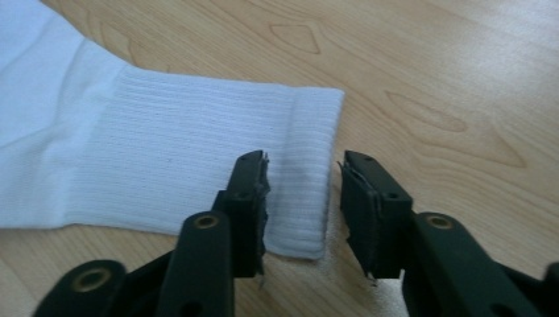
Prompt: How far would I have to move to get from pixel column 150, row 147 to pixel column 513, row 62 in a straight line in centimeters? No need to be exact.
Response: The distance is about 17 cm.

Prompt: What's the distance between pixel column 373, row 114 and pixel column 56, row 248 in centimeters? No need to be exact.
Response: approx 14 cm

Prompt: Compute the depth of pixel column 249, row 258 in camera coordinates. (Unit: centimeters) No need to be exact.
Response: It's about 7 cm away.

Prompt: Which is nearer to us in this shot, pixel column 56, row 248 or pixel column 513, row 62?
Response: That's pixel column 56, row 248.

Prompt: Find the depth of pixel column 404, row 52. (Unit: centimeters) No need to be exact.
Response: About 14 cm from the camera.

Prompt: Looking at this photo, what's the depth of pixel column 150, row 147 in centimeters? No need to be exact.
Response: That's 12 cm.

